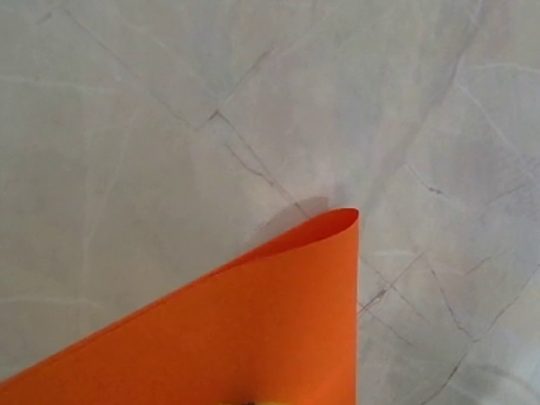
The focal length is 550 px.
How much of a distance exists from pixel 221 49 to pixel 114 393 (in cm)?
4.6

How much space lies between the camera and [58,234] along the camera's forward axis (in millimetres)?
60

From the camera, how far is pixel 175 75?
0.213 feet

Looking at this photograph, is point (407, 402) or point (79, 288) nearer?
point (79, 288)

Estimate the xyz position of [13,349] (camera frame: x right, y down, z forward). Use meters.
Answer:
(-0.029, 0.017, 0.060)

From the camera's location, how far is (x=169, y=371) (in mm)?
77

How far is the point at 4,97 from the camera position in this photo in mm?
52

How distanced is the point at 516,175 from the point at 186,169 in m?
0.10

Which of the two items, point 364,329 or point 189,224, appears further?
point 364,329

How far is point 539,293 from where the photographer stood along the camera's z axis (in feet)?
0.58

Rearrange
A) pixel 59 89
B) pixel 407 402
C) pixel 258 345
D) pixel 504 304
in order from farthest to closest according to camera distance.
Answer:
pixel 504 304, pixel 407 402, pixel 258 345, pixel 59 89

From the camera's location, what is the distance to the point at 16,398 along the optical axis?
6.2cm

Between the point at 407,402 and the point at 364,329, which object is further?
the point at 407,402

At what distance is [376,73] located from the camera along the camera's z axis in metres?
0.09

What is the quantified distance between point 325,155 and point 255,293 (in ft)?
0.08

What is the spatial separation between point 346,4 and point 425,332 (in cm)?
8.1

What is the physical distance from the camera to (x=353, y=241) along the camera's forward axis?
9.8 centimetres

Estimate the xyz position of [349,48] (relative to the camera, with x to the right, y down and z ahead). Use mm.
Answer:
(12, -23, 84)

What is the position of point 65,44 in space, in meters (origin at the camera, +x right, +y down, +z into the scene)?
(-0.021, -0.016, 0.055)

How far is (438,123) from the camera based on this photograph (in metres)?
0.11

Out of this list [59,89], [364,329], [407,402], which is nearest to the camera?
[59,89]

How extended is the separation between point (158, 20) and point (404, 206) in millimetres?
63

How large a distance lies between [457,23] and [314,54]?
0.04 metres
